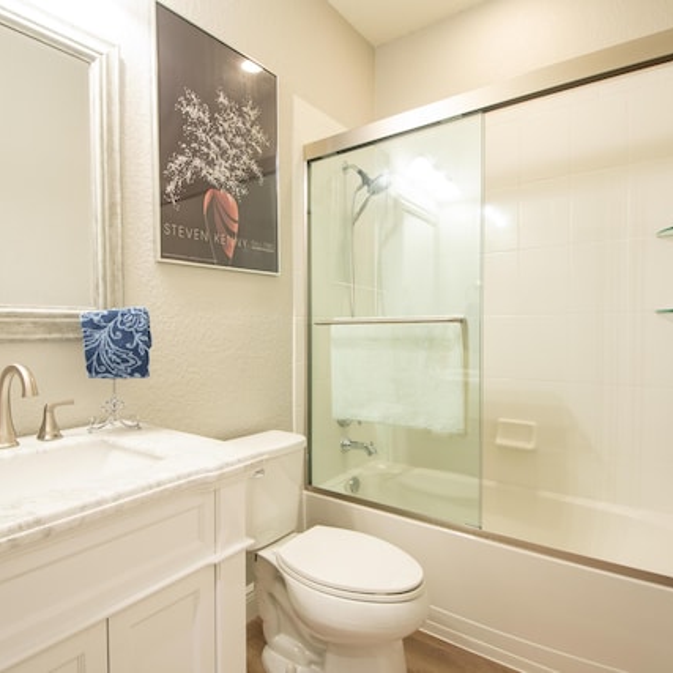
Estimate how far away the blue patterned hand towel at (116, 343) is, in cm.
120.3
